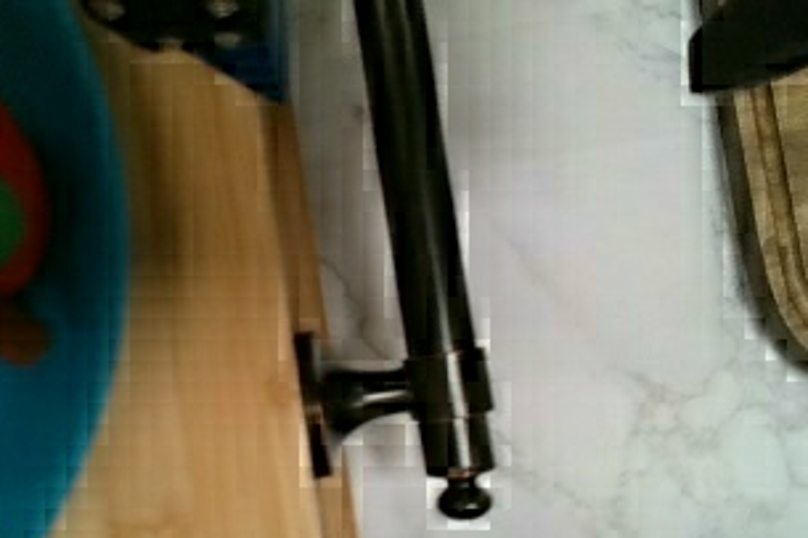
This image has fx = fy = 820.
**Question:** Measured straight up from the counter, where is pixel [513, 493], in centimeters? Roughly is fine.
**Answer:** 0

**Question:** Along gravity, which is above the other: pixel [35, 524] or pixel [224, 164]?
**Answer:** pixel [35, 524]

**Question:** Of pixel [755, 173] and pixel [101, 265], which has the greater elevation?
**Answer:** pixel [101, 265]

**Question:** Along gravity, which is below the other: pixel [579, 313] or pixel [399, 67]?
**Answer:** pixel [579, 313]

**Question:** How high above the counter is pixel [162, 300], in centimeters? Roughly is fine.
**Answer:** 13

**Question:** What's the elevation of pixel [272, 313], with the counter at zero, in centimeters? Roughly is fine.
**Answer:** 13

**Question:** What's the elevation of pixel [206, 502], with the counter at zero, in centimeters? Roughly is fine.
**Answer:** 13

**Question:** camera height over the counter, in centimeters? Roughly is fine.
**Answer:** 33

